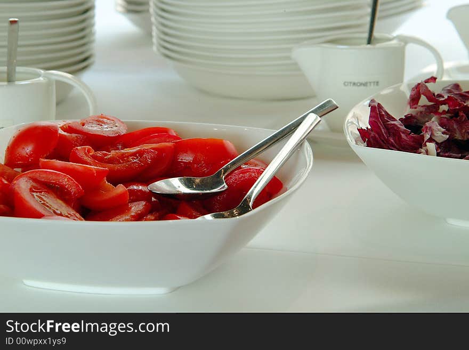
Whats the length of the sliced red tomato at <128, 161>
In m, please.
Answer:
0.07
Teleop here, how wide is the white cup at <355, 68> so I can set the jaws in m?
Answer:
0.13
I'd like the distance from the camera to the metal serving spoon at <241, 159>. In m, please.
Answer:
0.74
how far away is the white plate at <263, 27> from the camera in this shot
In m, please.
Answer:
1.04
